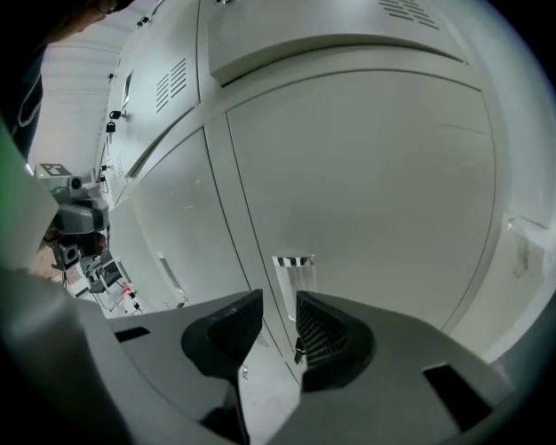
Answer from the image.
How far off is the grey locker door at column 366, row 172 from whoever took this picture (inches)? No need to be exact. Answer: 3 inches.
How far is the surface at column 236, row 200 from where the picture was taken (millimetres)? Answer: 128 millimetres.
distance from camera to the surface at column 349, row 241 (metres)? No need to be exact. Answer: 0.11 metres.
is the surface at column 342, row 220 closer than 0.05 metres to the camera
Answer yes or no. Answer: No.
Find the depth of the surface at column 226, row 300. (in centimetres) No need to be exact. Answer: 8 centimetres.
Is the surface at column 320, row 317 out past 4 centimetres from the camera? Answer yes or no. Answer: Yes.
